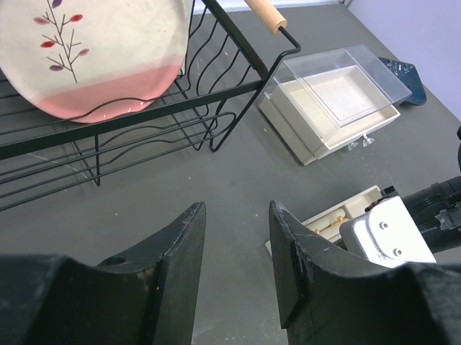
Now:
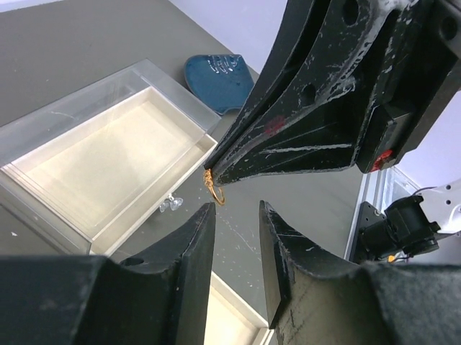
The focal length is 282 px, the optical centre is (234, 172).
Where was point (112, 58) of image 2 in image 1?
[318, 48]
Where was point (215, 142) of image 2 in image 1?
[398, 113]
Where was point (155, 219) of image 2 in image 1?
[341, 154]
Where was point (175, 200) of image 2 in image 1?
[368, 139]
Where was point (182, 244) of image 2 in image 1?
on the gripper
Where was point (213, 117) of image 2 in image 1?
[406, 92]
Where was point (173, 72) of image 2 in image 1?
hidden
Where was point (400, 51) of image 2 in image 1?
moved
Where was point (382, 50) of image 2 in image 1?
out of view
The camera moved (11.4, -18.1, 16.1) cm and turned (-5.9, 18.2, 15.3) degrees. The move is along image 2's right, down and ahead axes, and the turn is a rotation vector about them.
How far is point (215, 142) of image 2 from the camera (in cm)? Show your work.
Same point in image 1: (398, 113)
Lens distortion: small
With the camera's turn undone = (398, 113) rotated by (5.9, -18.2, -15.3) degrees = (275, 63)
Shift in y = 63 - 142 = -79 px
Pixels from centre = 63 - 172 = -109 px
Depth = (focal length · move down - pixels from centre · move ahead) / shift = (282 · (-18.1) - (-109) · 16.1) / (-79) = (-5104.2 - (-1754.9)) / (-79) = -3349.3 / (-79) = 42.4 cm
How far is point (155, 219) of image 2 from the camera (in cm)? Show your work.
Same point in image 1: (341, 154)
Lens distortion: small
With the camera's turn undone = (341, 154) rotated by (5.9, -18.2, -15.3) degrees = (237, 112)
Shift in y = 112 - 219 = -107 px
Pixels from centre = 112 - 172 = -60 px
Depth = (focal length · move down - pixels from centre · move ahead) / shift = (282 · (-18.1) - (-60) · 16.1) / (-107) = (-5104.2 - (-966)) / (-107) = -4138.2 / (-107) = 38.7 cm
